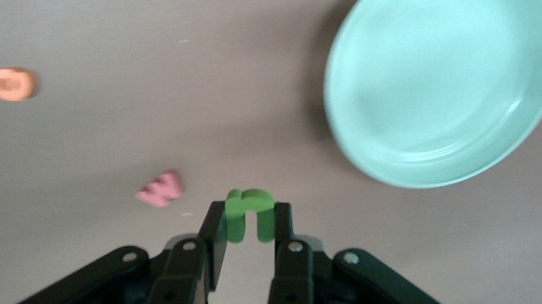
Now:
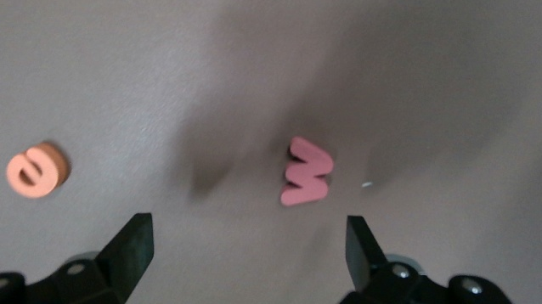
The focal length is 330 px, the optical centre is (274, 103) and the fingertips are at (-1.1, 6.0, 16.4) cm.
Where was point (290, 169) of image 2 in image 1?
[151, 184]
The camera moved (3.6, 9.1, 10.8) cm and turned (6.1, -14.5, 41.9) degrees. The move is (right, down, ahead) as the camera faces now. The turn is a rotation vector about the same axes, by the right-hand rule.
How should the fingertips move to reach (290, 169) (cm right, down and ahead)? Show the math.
In image 1: (151, 184)
Lens distortion: small
Corrected for the turn = (151, 184) rotated by (-6.1, 14.5, -41.9) degrees = (326, 250)
Parallax in y = 250 - 169 = 81 px
Pixels from centre = 250 - 103 = 147 px
Depth = (focal length * move down - pixels from centre * move ahead) / parallax = (330 * 9.1 - 147 * 10.8) / 81 = (3003 - 1587.6) / 81 = 1415.4 / 81 = 17.5 cm
Right of the camera = (x - centre x) * depth / focal length = (290 - 274) * 17.5 / 330 = 0.8 cm
Down from the camera = (y - centre y) * depth / focal length = (169 - 103) * 17.5 / 330 = 3.5 cm
Offset = (right, down, depth) - fingertips = (0.8, 3.5, 17.5) - (-1.1, 6.0, 16.4) = (1.9, -2.5, 1.1) cm
Between the fingers? no
